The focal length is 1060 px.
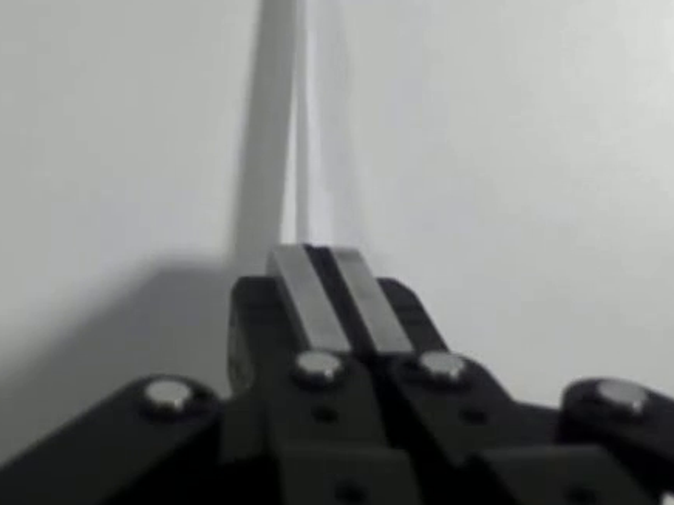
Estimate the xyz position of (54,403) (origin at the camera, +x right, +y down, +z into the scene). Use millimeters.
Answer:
(-48, 26, 176)

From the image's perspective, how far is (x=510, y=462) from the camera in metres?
0.110

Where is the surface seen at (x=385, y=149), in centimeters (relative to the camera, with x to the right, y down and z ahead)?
(0.8, -1.8, 18.8)

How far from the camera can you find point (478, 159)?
0.193 metres

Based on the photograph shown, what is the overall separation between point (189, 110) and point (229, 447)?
0.076 metres

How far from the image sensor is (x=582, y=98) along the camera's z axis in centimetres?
19.7

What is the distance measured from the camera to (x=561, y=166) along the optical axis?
19.6 centimetres

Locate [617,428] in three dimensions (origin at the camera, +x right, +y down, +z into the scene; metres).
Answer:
(0.029, 0.019, 0.126)

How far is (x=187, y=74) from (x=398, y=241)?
4.6 cm

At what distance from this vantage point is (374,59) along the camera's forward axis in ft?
0.613

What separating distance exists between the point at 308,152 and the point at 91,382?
54 mm

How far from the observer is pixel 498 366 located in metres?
0.195

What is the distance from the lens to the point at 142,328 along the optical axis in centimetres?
17.9

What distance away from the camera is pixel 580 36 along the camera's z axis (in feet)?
0.643

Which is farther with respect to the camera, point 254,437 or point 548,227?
point 548,227

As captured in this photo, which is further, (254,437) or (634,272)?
(634,272)

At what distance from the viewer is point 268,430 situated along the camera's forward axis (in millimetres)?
115

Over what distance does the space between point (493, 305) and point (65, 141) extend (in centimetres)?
7.9

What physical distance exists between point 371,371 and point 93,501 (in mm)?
48
